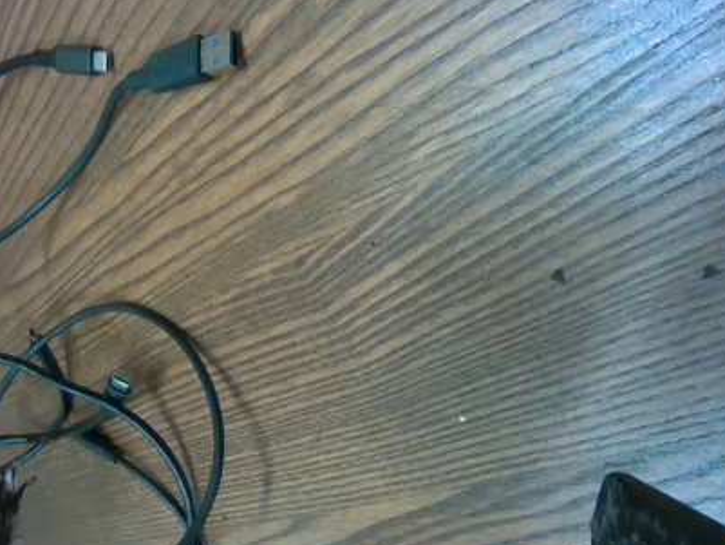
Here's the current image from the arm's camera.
Pixel column 490, row 203 vs pixel column 65, row 458, which is nearer the lens? Tell me briefly.
pixel column 490, row 203
Okay, pixel column 65, row 232 versus pixel column 680, row 281: which one's closer to the camera? Tell me briefly.
The closer one is pixel column 680, row 281.
What's the distance from my viewpoint to pixel column 192, row 270? Tell me briefly.
Close to 23.1 cm.
how far pixel column 608, row 359 from pixel column 302, row 489
Tell me briefly.
Around 13.0 cm, point to point.
From the camera, how far is pixel column 608, row 359? Tell me briefly.
It's about 15.8 cm away.
